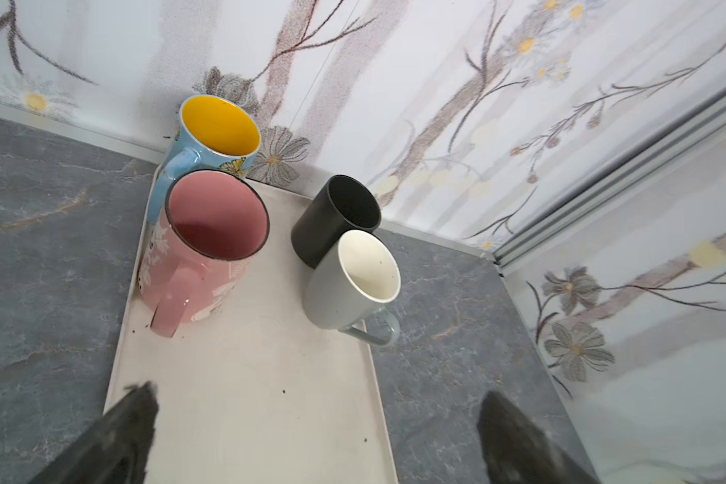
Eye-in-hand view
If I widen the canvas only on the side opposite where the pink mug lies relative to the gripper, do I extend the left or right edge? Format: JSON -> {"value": "right"}
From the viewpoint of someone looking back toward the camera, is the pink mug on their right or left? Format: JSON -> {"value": "right"}
